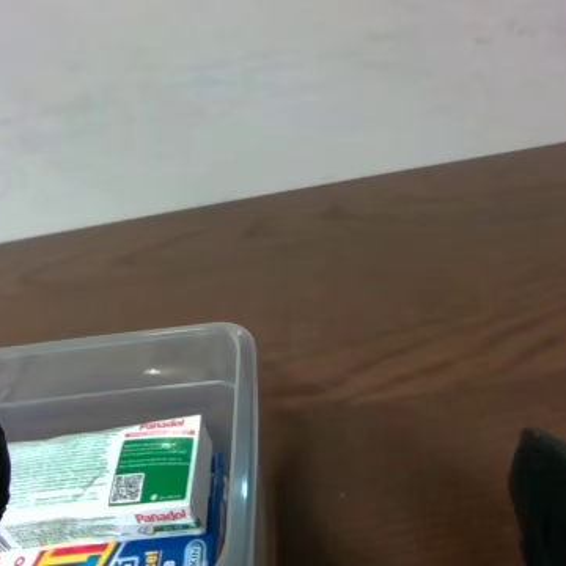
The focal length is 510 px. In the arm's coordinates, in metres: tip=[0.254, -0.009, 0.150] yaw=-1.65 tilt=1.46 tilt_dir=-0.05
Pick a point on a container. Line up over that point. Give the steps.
Container: pixel (90, 384)
Where the gripper would land: below the picture
Gap right in the picture ≈ -0.114 m
Gap up in the picture ≈ 0.144 m
Picture right, in the arm's axes = (cos(yaw), sin(yaw)) = (cos(-1.65), sin(-1.65)) = (-0.079, -0.997)
Picture up, in the arm's axes = (-sin(yaw), cos(yaw)) = (0.997, -0.079)
Move = gap right * picture right + gap up * picture up = -0.114 * (-0.079, -0.997) + 0.144 * (0.997, -0.079) = (0.153, 0.102) m
Target = tip + move = (0.254, -0.009) + (0.153, 0.102) = (0.407, 0.093) m
Length of the move = sqrt(0.153^2 + 0.102^2) = 0.184 m
Lined up before moving (within 0.02 m)? 0.184 >= 0.02, so no
